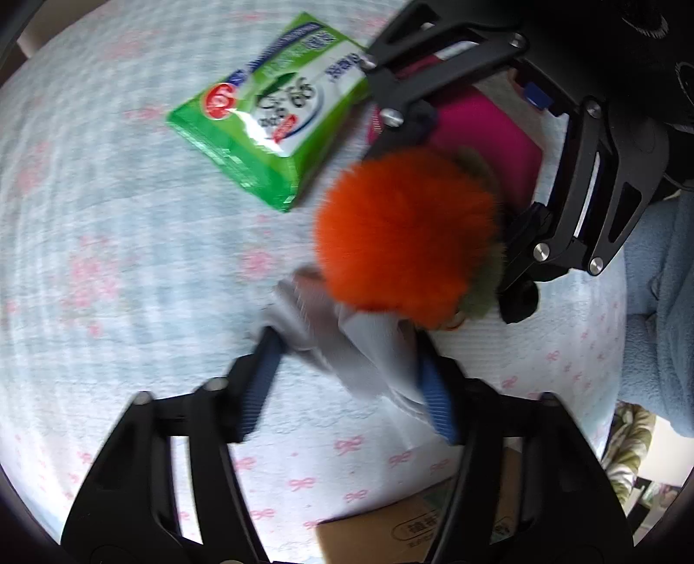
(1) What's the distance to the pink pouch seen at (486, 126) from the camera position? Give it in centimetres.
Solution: 9.5 cm
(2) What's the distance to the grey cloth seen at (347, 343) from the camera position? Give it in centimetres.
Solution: 9.8 cm
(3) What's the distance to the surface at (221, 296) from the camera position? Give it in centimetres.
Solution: 10.0 cm
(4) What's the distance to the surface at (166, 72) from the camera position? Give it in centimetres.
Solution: 9.1 cm
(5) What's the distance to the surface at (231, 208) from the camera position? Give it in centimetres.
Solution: 10.2 cm
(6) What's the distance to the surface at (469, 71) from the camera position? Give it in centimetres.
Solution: 6.3 cm
